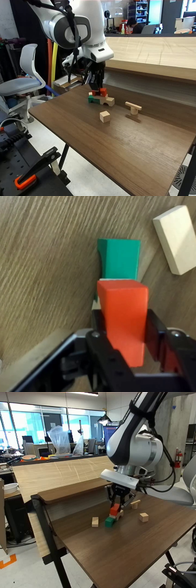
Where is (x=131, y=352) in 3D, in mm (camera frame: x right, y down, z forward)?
(24, 43, 164)

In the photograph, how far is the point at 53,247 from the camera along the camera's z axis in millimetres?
202

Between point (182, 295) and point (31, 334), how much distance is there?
166mm

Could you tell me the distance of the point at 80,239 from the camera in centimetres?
20.7

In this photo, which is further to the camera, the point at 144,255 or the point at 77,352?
the point at 144,255

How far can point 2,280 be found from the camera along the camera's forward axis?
19.8cm

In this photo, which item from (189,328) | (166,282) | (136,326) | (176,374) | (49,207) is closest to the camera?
(176,374)

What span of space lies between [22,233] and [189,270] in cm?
17.3

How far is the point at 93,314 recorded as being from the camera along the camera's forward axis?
0.167m

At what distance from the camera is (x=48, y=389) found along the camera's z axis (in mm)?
103

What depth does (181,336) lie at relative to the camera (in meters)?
0.126

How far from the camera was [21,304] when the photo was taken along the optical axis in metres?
0.208

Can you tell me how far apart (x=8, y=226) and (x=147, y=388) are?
16.7 cm

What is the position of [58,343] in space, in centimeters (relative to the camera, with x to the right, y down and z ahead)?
(-2.1, 2.6, 11.7)

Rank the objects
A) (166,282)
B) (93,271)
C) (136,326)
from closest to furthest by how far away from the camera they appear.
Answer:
(136,326), (93,271), (166,282)

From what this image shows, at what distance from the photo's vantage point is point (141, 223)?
21.8 cm

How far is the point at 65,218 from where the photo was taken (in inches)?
7.82

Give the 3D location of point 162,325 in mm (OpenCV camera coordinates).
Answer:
(40, 20, 143)

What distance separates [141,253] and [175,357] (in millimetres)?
142

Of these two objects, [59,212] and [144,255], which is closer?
[59,212]

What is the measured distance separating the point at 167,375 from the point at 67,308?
0.140m

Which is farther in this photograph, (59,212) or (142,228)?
(142,228)

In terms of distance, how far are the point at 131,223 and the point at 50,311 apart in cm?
11.5
